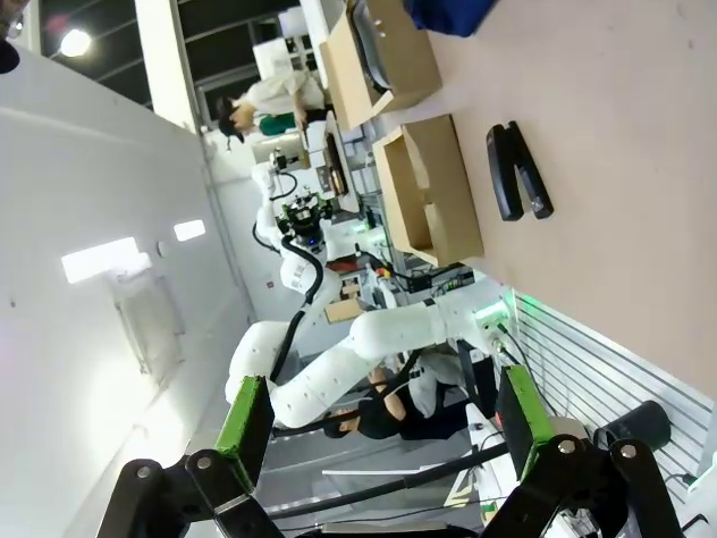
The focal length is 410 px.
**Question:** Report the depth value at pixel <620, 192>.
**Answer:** That's 30.9 centimeters.

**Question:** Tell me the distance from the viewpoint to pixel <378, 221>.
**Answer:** Its depth is about 267.9 centimeters.

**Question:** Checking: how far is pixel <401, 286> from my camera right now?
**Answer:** Estimated at 269.7 centimeters.

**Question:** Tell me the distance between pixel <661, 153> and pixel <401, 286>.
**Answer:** That's roughly 246.1 centimeters.

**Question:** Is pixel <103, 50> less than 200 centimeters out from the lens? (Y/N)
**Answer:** N

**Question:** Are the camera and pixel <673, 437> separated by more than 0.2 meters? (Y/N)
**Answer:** Y

